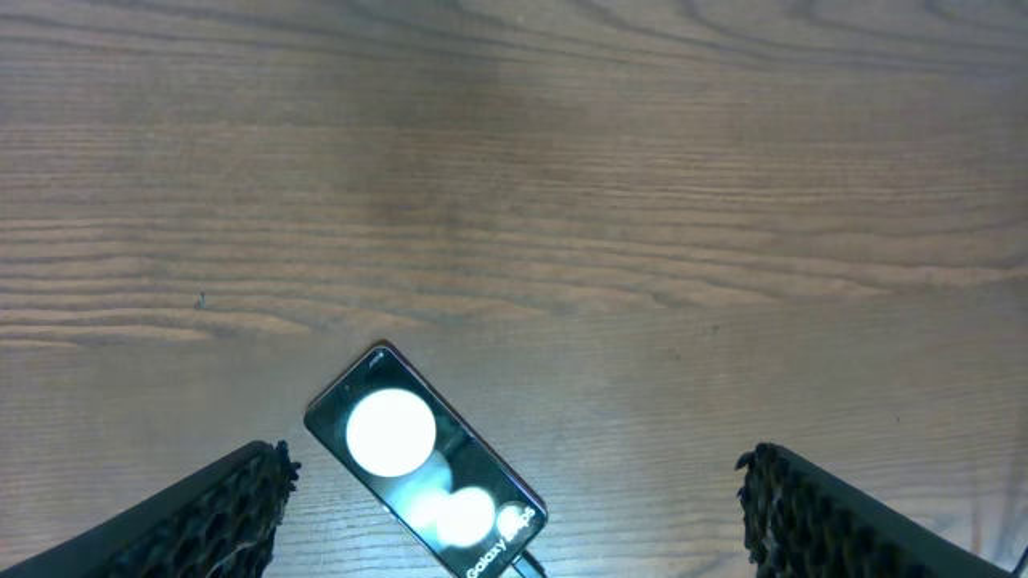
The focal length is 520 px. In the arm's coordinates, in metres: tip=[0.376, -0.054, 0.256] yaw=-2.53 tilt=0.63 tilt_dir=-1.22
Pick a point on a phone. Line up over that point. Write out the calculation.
Phone: at (379, 418)
Going straight down, the gripper lands at: (443, 398)
Error right in the picture ≈ -0.041 m
Error up in the picture ≈ -0.013 m
Picture right, in the arm's axes = (cos(yaw), sin(yaw)) = (cos(-2.53), sin(-2.53)) = (-0.819, -0.574)
Picture up, in the arm's axes = (-sin(yaw), cos(yaw)) = (0.574, -0.819)
Move = error right × picture right + error up × picture up = -0.041 × (-0.819, -0.574) + (-0.013) × (0.574, -0.819) = (0.026, 0.034) m
New position = tip + move = (0.376, -0.054) + (0.026, 0.034) = (0.402, -0.020) m
Distance to move = √(0.026² + 0.034²) = 0.043 m
Lined up to begin with (within 0.02 m)? 0.043 ≥ 0.02, so no
